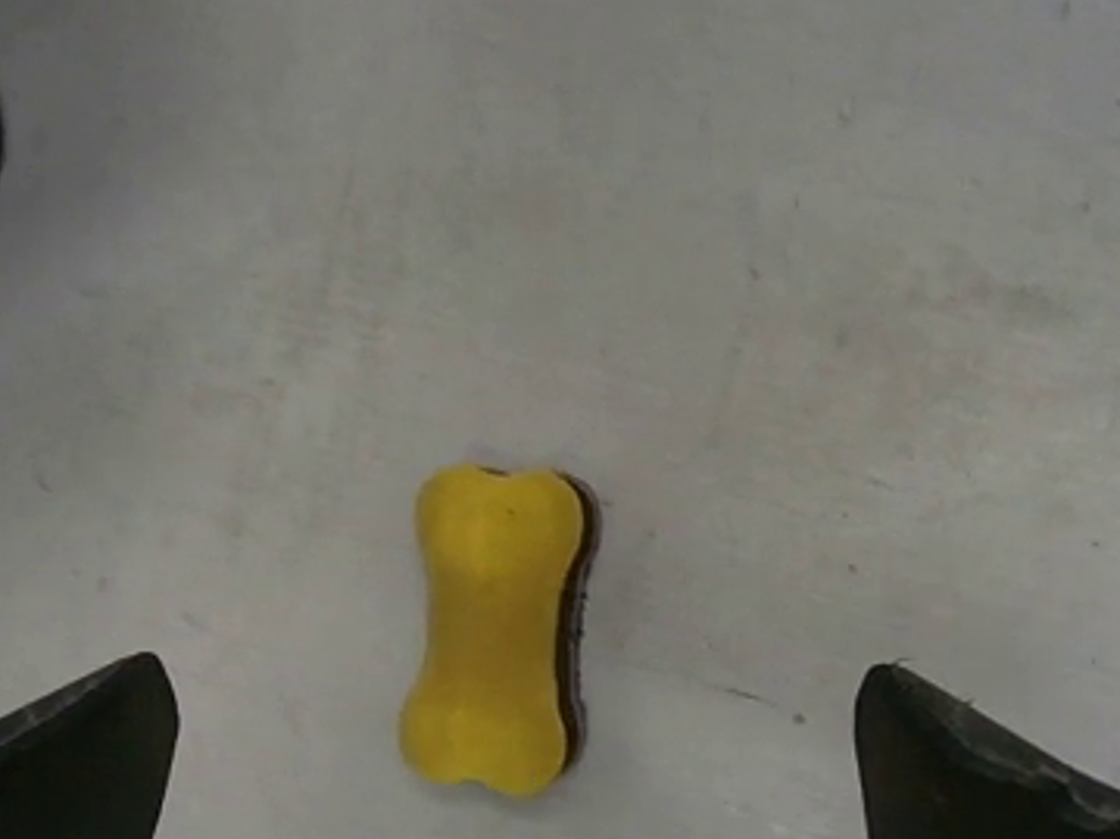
**Question:** If you measured the yellow eraser located at (491, 625) with a tape, what would you get along its longest side (inches)? Roughly is fine. Say it as you would aloud.
**Answer:** Three inches.

**Question:** What's the camera depth reading for the yellow eraser located at (491, 625) (inches)? Roughly is fine. Say it as you would aloud.
**Answer:** Eleven inches.

